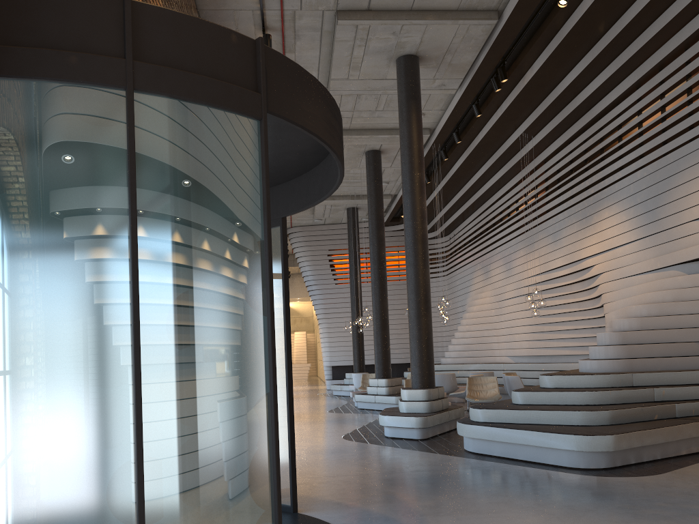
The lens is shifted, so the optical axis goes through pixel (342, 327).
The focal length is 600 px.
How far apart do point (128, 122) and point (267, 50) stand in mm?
858

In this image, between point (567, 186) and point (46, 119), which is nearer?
point (46, 119)

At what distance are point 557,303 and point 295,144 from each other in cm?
1003

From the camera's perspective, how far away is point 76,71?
7.71 ft

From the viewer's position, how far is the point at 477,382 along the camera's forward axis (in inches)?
453

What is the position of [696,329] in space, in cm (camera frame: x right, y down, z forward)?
(452, 4, 768)

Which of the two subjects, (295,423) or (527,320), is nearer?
(295,423)

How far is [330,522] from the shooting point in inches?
181

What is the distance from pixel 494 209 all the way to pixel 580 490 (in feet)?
39.9

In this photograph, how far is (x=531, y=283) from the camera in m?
13.7

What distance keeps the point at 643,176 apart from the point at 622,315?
2.18 meters

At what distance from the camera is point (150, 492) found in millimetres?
2383

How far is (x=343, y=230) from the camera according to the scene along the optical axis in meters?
22.2

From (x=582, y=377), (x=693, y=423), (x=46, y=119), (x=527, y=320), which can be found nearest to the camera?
(x=46, y=119)

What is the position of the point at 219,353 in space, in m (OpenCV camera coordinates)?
(-0.53, 0.11, 2.58)

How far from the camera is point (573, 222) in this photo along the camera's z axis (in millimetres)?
11452

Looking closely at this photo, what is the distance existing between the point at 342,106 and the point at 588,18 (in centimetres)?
487

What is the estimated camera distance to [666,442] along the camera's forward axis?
6576mm

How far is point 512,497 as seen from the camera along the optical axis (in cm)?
514

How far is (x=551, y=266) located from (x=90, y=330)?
1155 cm

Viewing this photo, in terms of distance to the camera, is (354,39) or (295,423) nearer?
(354,39)

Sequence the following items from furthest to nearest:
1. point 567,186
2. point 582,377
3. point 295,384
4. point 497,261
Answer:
point 295,384
point 497,261
point 567,186
point 582,377

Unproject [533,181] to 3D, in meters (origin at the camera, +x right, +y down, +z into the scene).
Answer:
(4.34, -3.32, 13.68)
